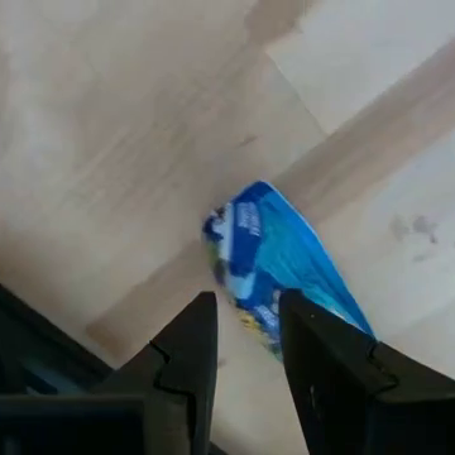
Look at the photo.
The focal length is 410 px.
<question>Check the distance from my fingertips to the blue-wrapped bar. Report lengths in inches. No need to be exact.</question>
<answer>2 inches.</answer>
